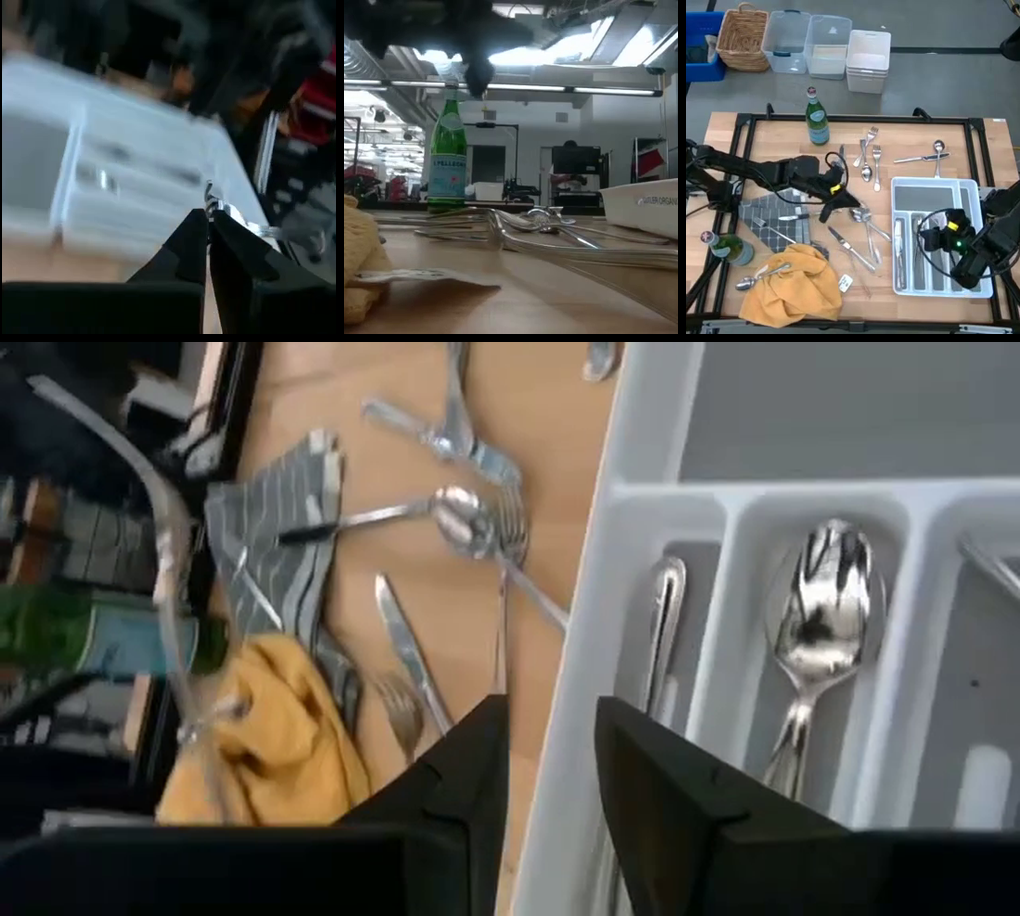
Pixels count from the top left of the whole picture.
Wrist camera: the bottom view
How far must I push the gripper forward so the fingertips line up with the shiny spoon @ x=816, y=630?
3.6 inches

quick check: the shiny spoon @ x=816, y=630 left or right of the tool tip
right

